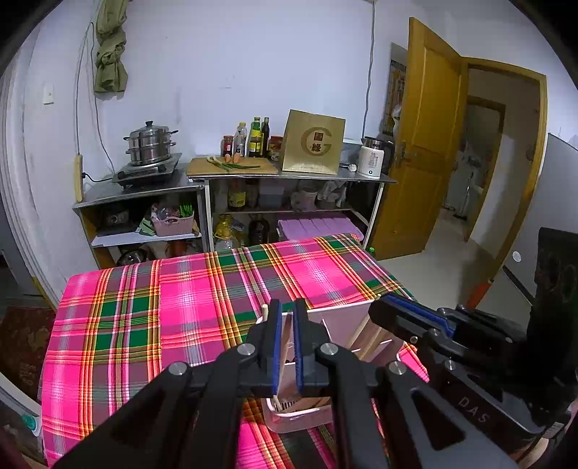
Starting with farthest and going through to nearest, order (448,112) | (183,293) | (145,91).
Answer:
(448,112) → (145,91) → (183,293)

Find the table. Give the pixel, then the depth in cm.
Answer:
(145,307), 34.5 cm

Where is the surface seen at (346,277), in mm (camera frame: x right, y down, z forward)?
(135, 66, 479)

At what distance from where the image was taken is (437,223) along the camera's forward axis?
2.678 meters

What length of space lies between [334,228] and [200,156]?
99.4 centimetres

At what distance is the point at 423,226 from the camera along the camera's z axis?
5.689ft

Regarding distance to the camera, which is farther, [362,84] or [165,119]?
[362,84]

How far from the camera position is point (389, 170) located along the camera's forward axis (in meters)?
1.243

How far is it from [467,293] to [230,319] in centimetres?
208.9

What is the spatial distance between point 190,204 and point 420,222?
1777 millimetres

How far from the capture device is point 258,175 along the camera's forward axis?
0.982 metres

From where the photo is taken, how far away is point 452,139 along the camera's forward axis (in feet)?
4.152

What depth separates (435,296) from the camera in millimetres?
1444

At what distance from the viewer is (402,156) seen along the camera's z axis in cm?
122.3

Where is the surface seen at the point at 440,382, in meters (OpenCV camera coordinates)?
(0.075, 0.065, 0.073)

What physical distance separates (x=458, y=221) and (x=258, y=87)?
364.0 centimetres

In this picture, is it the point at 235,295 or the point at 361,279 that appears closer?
the point at 235,295

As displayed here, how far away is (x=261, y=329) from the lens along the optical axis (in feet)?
0.308
